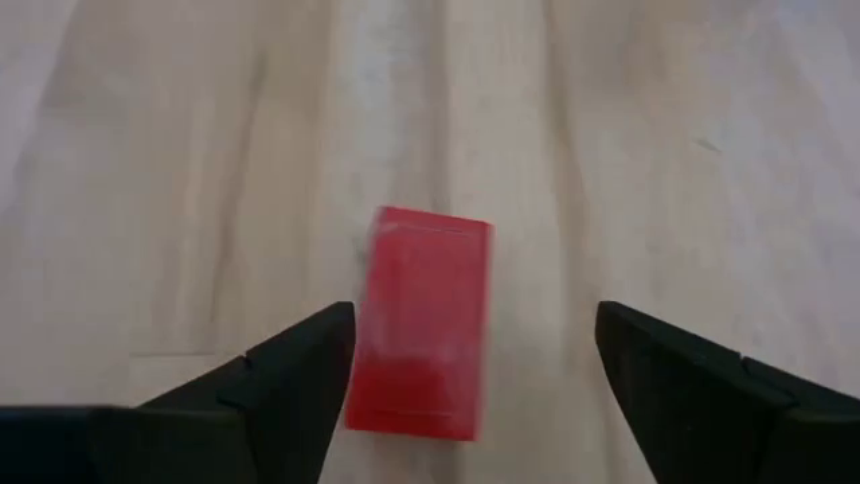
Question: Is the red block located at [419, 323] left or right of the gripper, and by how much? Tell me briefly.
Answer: Roughly 14mm left.

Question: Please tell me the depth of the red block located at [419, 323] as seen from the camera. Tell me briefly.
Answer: Maybe 113mm.

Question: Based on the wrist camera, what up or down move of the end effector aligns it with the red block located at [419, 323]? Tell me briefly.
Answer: Just 3mm down.

